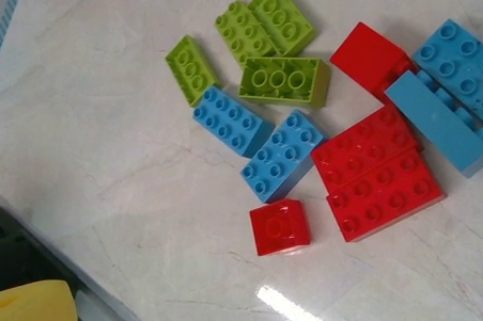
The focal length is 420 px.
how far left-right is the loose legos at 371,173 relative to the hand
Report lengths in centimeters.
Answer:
Estimate: 5.6 centimeters to the right.
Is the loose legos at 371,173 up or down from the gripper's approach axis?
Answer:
Go down.
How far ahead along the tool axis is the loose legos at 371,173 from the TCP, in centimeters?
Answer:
Around 15.3 centimeters to go.
